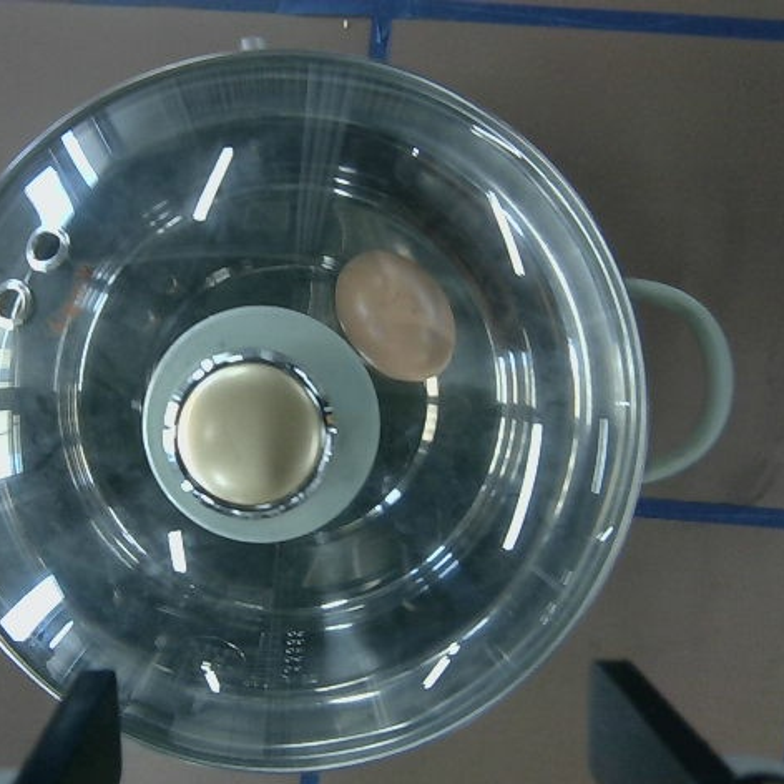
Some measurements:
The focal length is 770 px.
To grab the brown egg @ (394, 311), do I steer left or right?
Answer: Right, I think.
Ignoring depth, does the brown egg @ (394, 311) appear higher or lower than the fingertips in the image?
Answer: In the image, the brown egg @ (394, 311) appears higher than the fingertips.
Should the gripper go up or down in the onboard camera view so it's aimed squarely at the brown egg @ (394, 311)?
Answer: The answer is up.
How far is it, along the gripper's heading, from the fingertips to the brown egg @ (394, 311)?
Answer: Approximately 5 in.
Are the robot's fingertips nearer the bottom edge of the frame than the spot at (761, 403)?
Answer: Yes.
